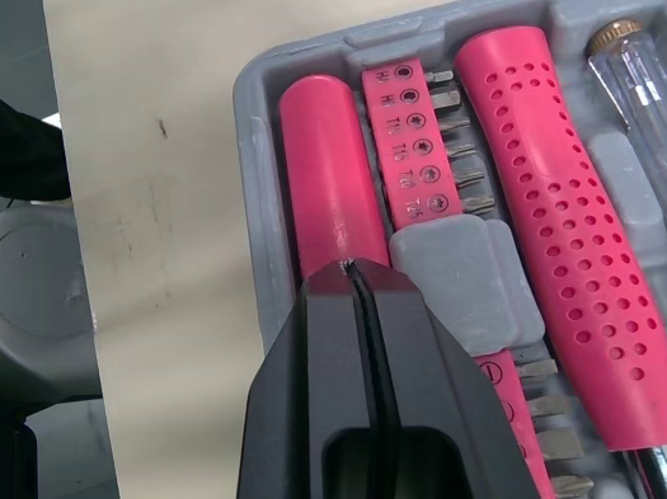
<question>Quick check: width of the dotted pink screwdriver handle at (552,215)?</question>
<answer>22 millimeters, roughly.</answer>
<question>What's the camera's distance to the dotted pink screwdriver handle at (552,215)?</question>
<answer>It's 111 millimeters away.</answer>
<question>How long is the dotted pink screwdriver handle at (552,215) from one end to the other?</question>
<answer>It comes to about 100 millimeters.</answer>
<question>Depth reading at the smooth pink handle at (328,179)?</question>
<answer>The smooth pink handle at (328,179) sits about 117 millimeters away.</answer>
